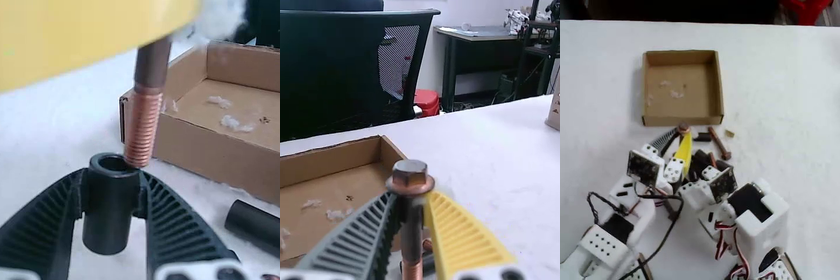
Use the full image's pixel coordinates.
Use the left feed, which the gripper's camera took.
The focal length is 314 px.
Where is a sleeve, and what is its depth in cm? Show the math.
Location: (110, 219)
Edge pixels: (101, 254), (116, 154)
Apparent size = √((116 − 101)² + (254 − 154)²) = 101 px
Physical size ≈ 4.3 cm
Depth = focal length × physical size ÷ apparent size = 314 × 4.3 ÷ 101 = 13.4 cm
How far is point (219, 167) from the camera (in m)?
0.207
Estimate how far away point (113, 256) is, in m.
0.176
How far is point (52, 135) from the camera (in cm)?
28.0
